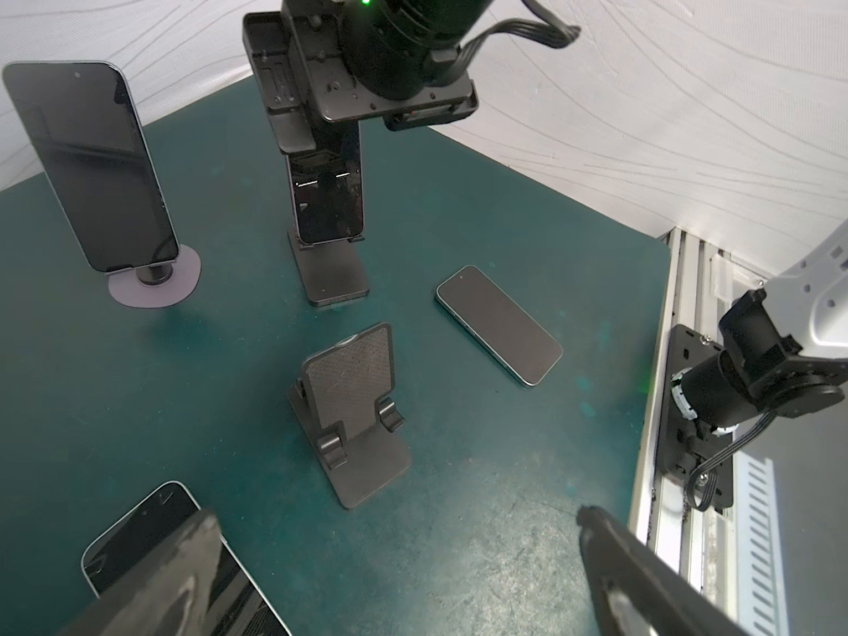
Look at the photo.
Q: How far is the flat phone seen at (243, 612) from where the fingertips are, in inches? Answer in JSON.
A: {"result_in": 9.3}
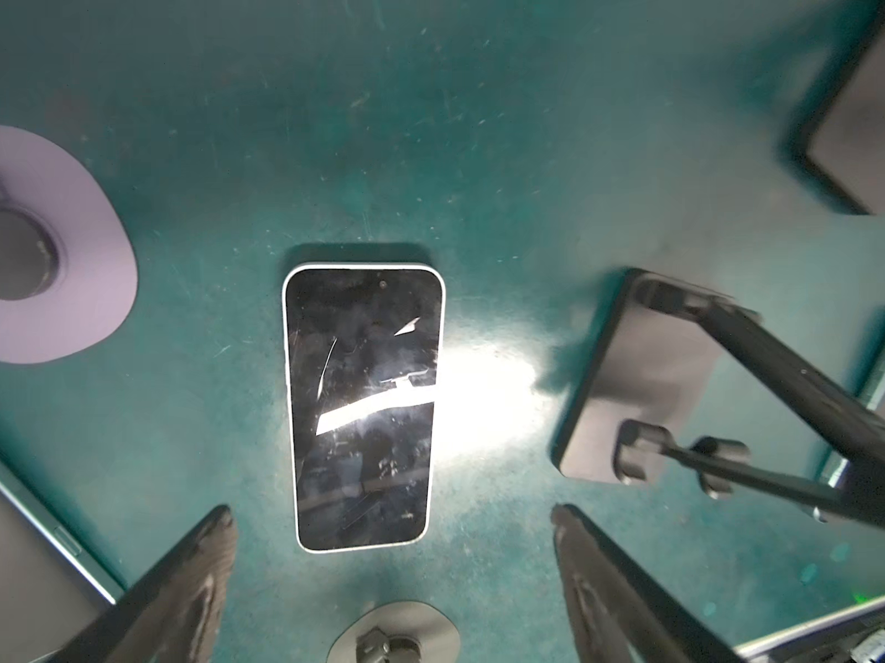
Q: How far is the purple stand seen at (12, 253) from where the fingertips are, in inches? Answer in JSON.
A: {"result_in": 6.6}
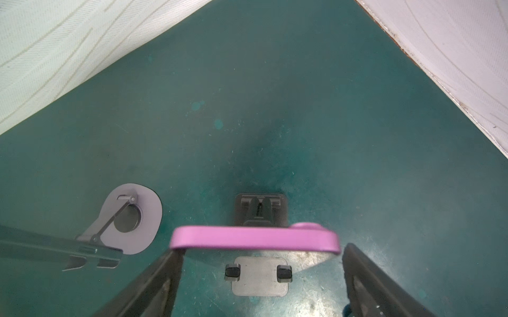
Q: How far is the pink phone seen at (252, 237) from where the fingertips are, in inches? Answer in JSON.
A: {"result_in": 1.3}
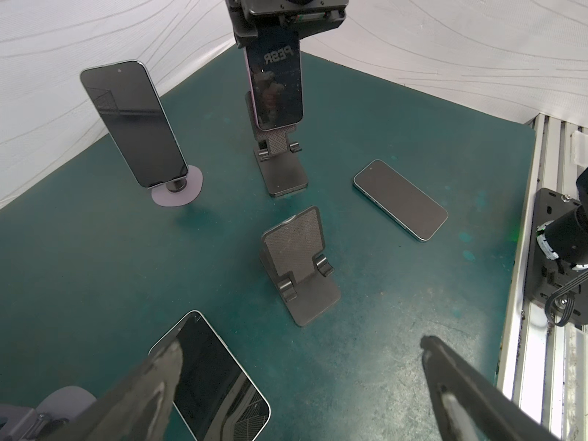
Q: How far is the purple phone seen at (276, 84) from where the fingertips are, in inches? Answer in JSON.
A: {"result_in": 12.2}
